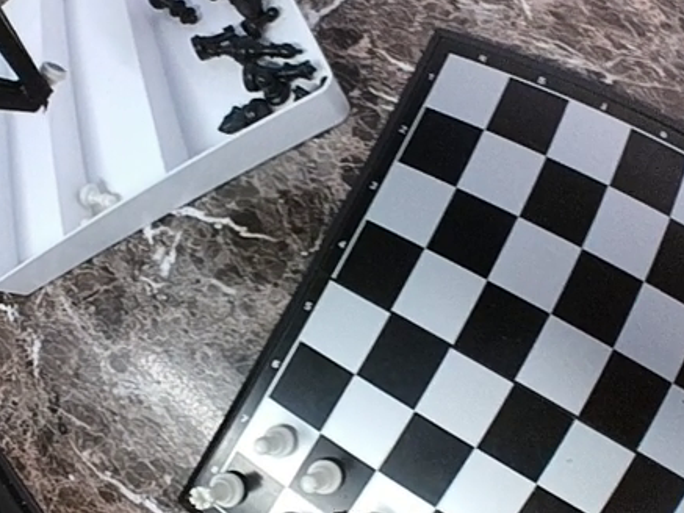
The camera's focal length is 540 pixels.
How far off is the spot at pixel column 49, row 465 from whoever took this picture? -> Around 11.7in
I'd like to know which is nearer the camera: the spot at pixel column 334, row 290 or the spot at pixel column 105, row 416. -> The spot at pixel column 334, row 290
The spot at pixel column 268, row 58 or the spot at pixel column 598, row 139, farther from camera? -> The spot at pixel column 268, row 58
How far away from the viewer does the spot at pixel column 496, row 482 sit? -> Around 8.2in
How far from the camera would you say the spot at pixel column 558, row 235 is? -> Around 8.8in
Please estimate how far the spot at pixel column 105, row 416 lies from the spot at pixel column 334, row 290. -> Around 6.5in
